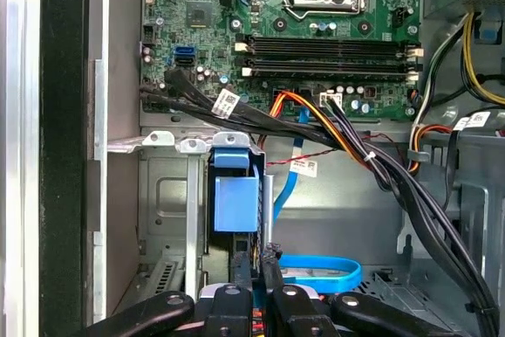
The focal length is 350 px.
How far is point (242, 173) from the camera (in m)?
0.167
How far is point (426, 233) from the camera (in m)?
0.208
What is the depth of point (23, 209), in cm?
32.1
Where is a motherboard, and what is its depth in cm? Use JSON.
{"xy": [263, 5], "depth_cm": 30.0}
